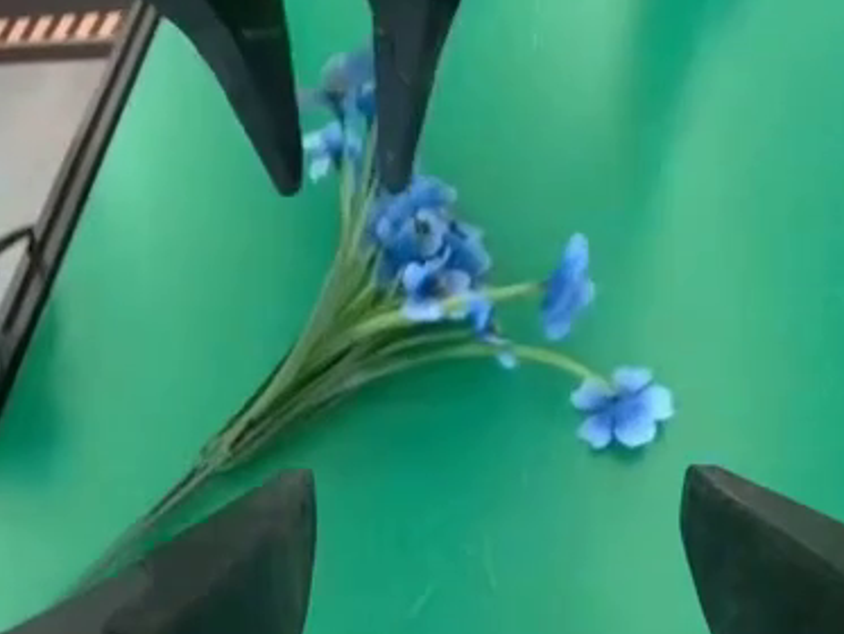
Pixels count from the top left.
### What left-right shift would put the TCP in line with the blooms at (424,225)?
left 0.4 inches

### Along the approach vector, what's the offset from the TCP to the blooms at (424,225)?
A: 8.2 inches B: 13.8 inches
A

